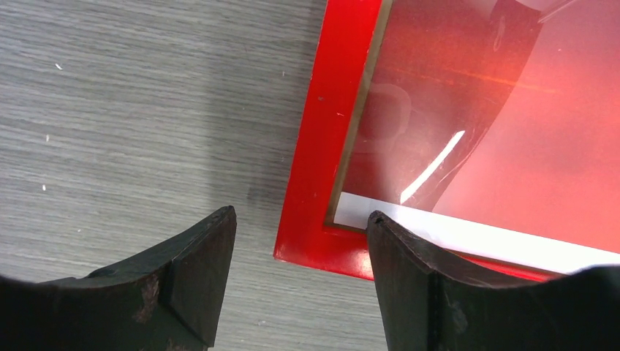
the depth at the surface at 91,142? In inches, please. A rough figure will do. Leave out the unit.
6
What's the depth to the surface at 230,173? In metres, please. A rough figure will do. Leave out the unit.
0.16
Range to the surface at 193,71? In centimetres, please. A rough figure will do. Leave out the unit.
14
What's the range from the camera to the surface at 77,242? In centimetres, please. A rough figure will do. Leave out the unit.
17
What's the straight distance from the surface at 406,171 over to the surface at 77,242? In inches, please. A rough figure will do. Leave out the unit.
7
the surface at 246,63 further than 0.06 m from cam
yes
